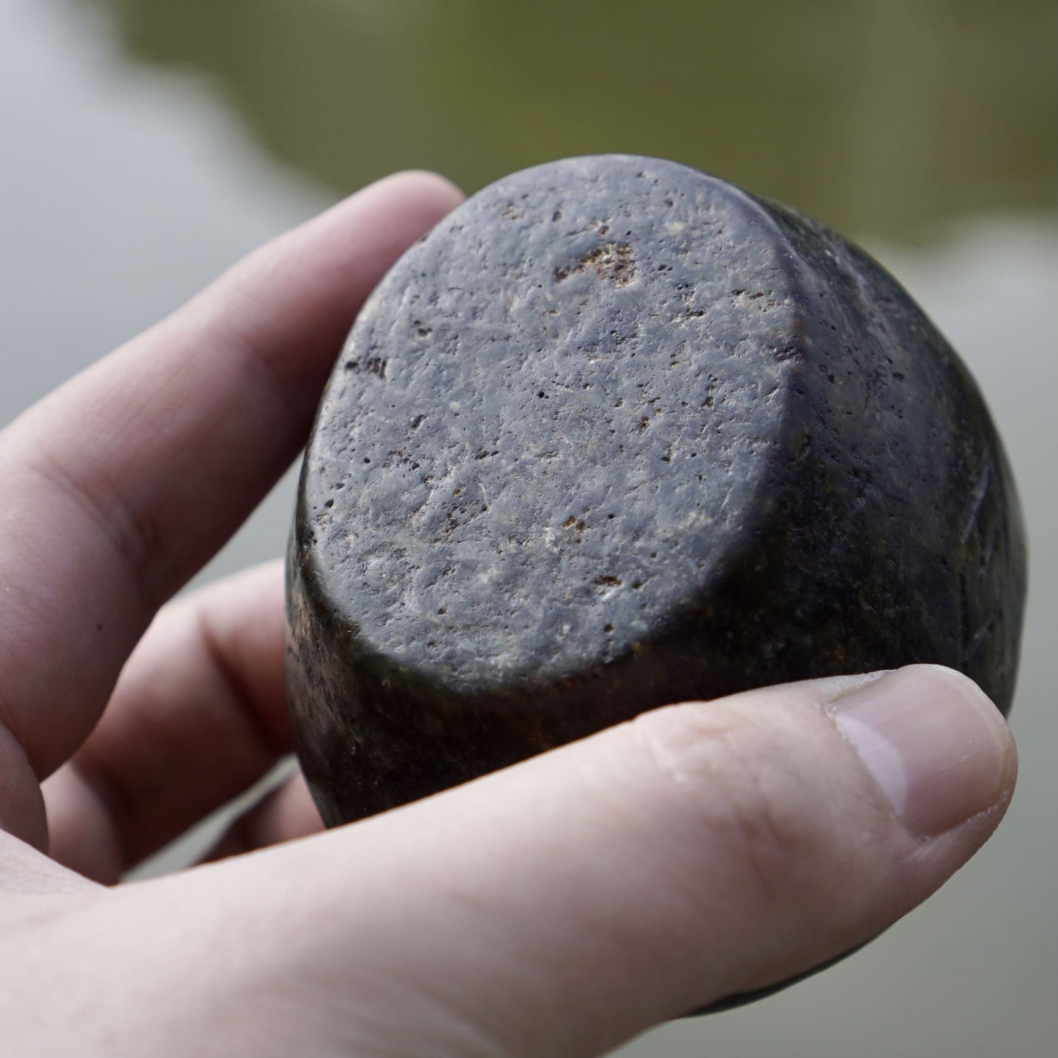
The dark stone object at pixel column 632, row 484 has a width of 7.3 centimetres.
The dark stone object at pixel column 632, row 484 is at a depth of 18.1 centimetres.
